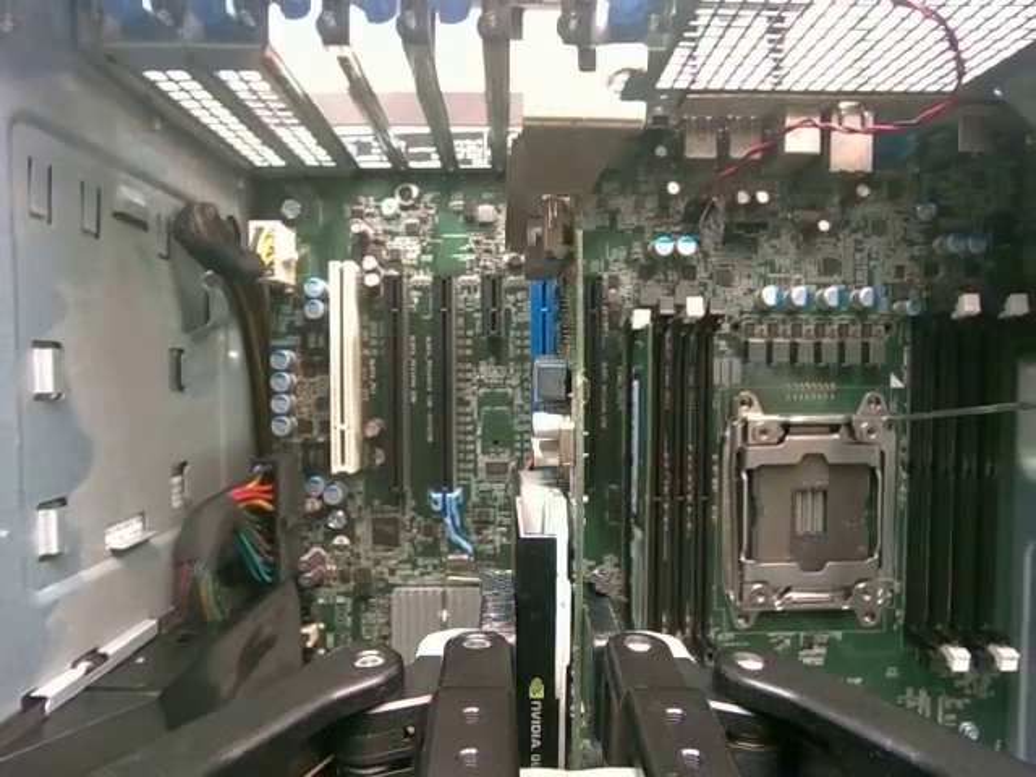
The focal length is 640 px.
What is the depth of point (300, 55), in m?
0.169
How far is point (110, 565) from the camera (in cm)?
17.5
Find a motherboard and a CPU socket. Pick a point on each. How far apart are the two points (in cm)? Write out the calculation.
Motherboard: at (779, 324), depth ≈ 27.1 cm
CPU socket: at (806, 494), depth ≈ 27.2 cm
Gap in the image plane ≈ 7.4 cm
Depth gap = 27.2 - 27.1 = 0.1 cm
Straight-line distance = √(gap in the image plane² + depth gap²) = √(7.4² + 0.1²) = 7.4 cm
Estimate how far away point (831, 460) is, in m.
0.268
